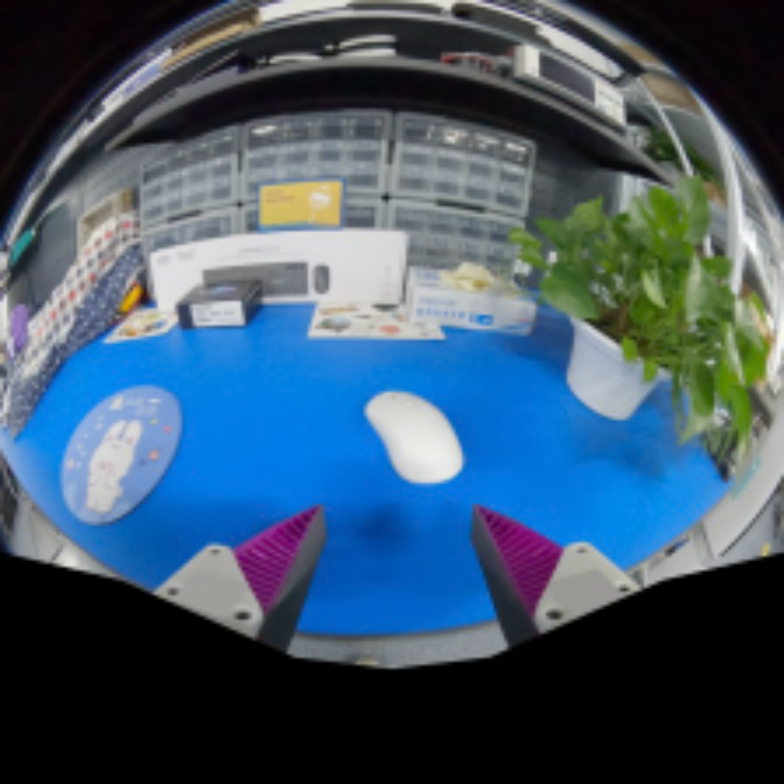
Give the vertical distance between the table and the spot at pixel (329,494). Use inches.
0.0 in
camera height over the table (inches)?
8.6 in
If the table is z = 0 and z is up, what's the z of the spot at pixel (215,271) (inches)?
3.0 in
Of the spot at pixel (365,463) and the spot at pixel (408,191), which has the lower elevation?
the spot at pixel (365,463)
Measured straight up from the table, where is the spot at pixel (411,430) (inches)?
1.1 in
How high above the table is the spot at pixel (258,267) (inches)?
3.0 in
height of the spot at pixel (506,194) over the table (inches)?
9.5 in
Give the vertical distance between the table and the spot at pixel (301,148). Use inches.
11.9 in
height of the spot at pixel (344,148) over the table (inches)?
11.7 in
